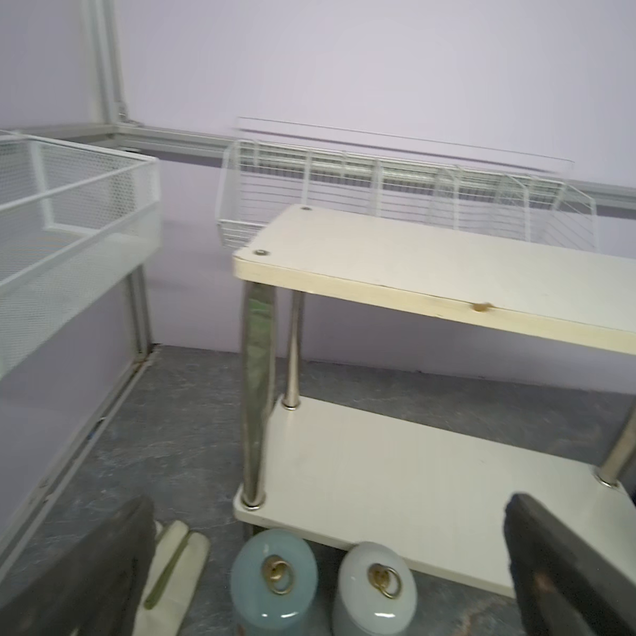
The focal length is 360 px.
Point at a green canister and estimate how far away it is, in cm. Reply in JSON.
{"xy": [275, 564], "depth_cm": 33.1}
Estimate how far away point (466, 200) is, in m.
0.636
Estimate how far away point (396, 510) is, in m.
0.424
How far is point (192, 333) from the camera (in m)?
0.762
